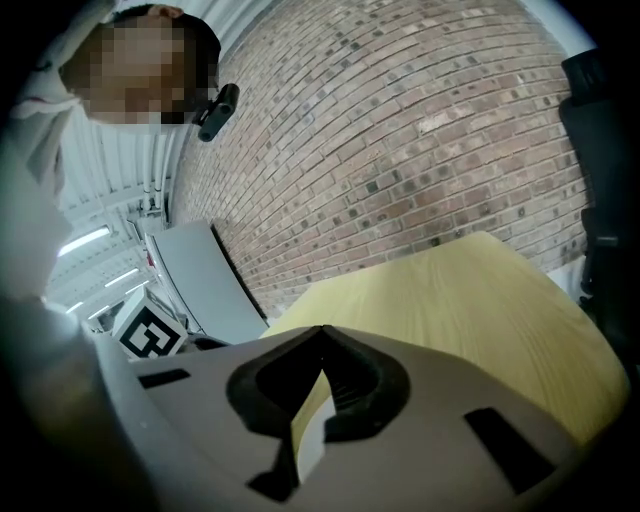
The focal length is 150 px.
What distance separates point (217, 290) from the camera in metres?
1.093

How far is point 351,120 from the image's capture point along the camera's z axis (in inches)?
18.70

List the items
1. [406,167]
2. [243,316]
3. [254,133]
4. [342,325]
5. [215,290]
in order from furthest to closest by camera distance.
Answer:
[243,316] > [215,290] > [254,133] > [406,167] > [342,325]

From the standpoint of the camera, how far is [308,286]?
0.931 metres

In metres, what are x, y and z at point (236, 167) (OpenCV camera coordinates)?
(-0.570, -0.548, 0.843)

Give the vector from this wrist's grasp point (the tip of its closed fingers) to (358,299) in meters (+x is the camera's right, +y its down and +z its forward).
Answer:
(0.092, 0.064, 0.231)

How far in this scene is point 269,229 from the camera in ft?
2.963

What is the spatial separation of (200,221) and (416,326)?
5.245 ft

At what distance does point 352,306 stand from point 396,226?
15.61 inches

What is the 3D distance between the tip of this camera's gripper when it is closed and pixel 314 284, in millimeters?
502

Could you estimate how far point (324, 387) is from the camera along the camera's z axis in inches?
6.24

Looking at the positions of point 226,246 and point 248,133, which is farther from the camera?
point 226,246

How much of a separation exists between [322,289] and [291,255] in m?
0.444

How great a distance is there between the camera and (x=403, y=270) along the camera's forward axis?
1.156ft

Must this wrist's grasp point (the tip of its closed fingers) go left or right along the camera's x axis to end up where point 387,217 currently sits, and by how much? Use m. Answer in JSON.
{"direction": "right", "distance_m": 0.267}

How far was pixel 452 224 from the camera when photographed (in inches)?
17.76

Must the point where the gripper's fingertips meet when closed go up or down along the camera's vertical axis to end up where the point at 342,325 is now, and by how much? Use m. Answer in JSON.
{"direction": "down", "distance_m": 0.097}

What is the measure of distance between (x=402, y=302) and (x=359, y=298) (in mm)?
111

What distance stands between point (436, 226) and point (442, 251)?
222 mm

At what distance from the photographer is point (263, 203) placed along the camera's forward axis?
2.784ft

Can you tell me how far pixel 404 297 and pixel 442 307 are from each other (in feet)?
0.258

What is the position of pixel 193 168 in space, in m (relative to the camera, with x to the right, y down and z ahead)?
(-1.303, -0.825, 1.127)

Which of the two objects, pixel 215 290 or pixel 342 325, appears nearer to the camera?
pixel 342 325

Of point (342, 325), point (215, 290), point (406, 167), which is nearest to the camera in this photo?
point (342, 325)

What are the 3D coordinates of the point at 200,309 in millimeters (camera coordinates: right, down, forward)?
(-950, 465, 936)

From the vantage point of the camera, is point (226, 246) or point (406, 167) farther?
point (226, 246)

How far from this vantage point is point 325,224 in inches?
28.02
